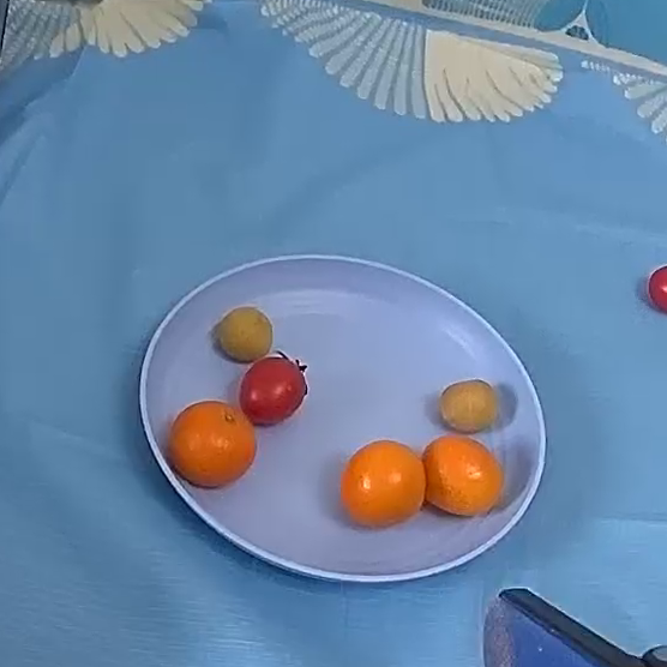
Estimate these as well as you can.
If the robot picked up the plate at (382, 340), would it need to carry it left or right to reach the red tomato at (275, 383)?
left
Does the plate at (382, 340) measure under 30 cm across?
yes
